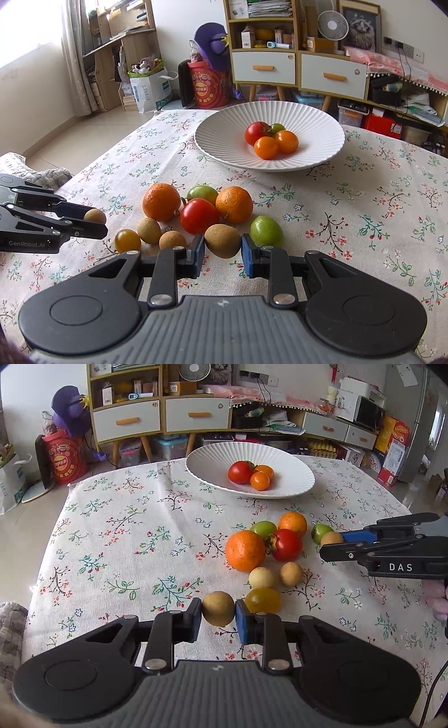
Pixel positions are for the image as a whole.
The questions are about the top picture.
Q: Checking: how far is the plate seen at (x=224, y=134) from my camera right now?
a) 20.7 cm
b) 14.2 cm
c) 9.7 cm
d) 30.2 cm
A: d
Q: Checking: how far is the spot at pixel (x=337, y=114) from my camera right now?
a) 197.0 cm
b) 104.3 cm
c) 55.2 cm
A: b
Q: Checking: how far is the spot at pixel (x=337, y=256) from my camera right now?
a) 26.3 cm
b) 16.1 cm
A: b
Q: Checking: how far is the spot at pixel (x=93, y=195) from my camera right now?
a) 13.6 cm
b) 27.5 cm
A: b
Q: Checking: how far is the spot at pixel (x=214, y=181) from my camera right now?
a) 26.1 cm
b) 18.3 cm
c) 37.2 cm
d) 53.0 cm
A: a
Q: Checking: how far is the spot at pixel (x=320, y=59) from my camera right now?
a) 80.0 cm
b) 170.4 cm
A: a
